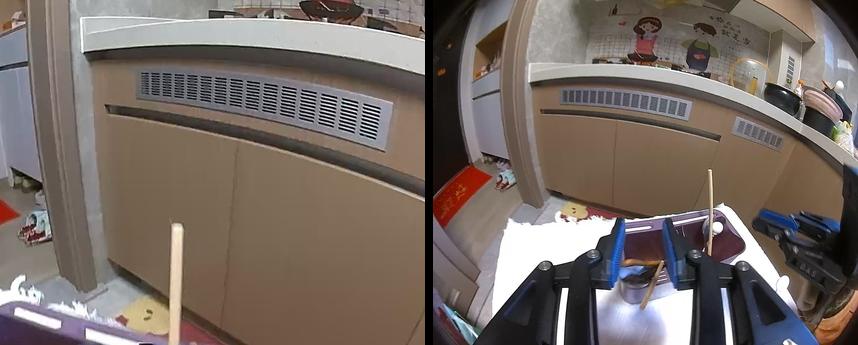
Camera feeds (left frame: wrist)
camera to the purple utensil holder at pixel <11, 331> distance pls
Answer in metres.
0.208 metres
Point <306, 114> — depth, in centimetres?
60.0 centimetres
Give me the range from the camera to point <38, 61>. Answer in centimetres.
90.1 centimetres
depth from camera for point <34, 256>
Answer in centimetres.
131.2 centimetres
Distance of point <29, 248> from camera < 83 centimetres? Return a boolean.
False
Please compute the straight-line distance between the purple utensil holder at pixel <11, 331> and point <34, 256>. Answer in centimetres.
127.0 centimetres
